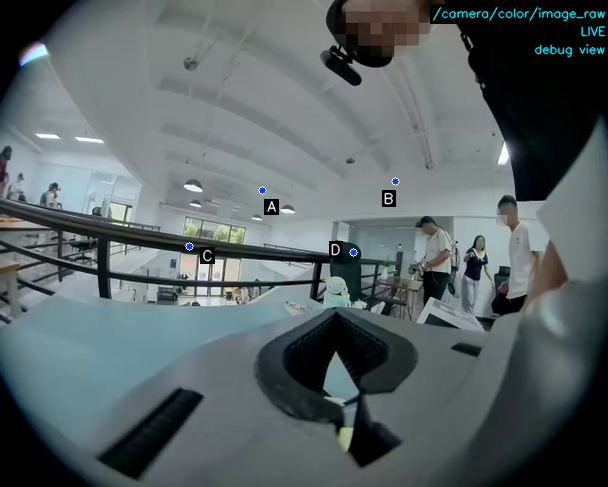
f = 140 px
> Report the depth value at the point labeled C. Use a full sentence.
The distance from the camera to the point labeled C is 0.61 m.
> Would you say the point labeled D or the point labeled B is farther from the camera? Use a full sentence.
Out of the point labeled D and the point labeled B, the one further from the camera is the point labeled B.
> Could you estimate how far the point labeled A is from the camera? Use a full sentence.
The distance from the camera to the point labeled A is 5.77 m.
